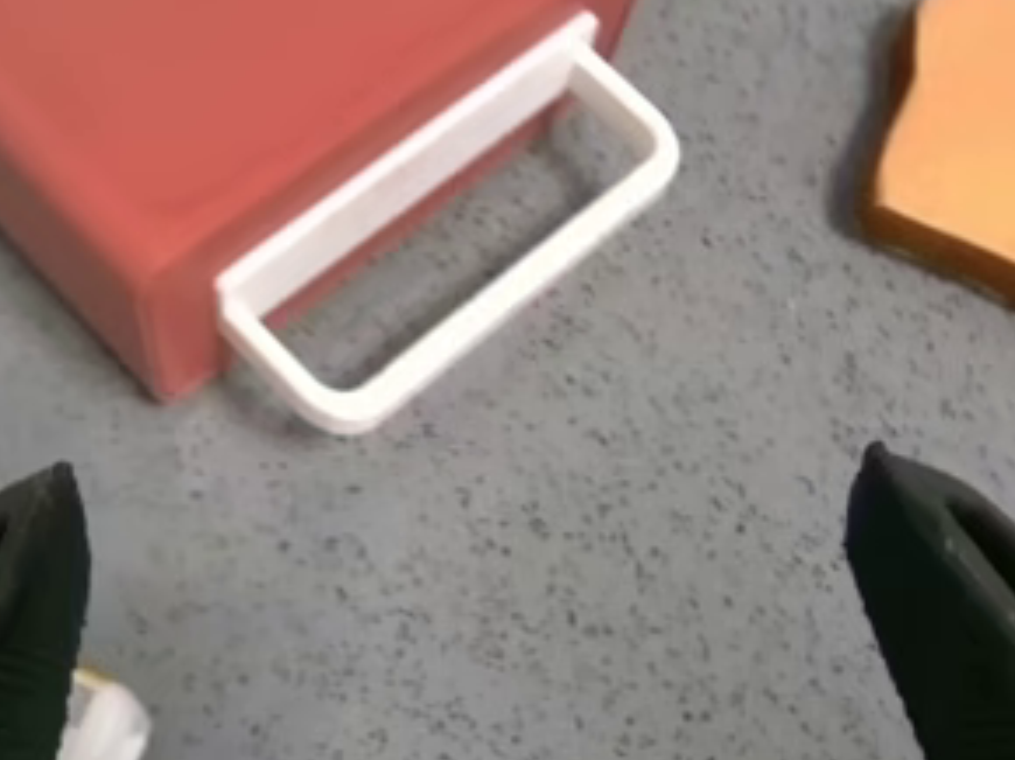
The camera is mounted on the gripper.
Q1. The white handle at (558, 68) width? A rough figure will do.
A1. The white handle at (558, 68): about 6 cm.

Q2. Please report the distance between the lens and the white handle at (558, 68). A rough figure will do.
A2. 35 cm.

